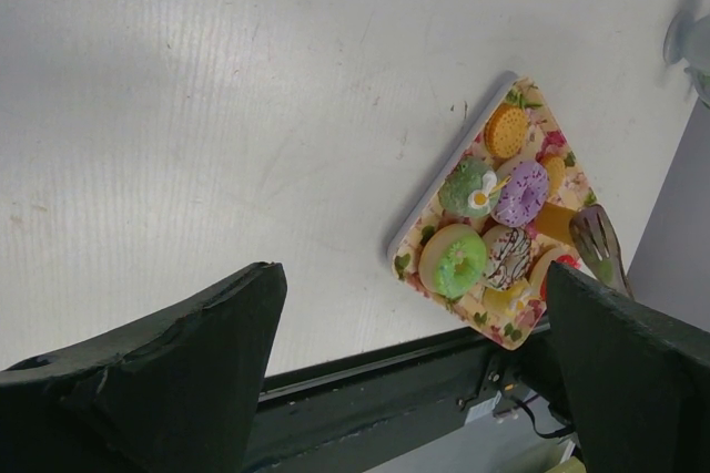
Q1. For a 13 centimeters opening, is the green donut at <463, 261> narrow enough? Write 1 for yes and 0 for no.
A1. 1

Q2. Report the depth value at the purple donut at <521, 198>. Round it. Answer in a sentence.
A2. In this image, the depth of the purple donut at <521, 198> is roughly 46 centimeters.

Q3. What's the distance between the purple donut at <521, 198> and the flowered tray at <521, 91>? Round it. Answer in a sentence.
A3. The purple donut at <521, 198> and the flowered tray at <521, 91> sit about 10 centimeters from each other.

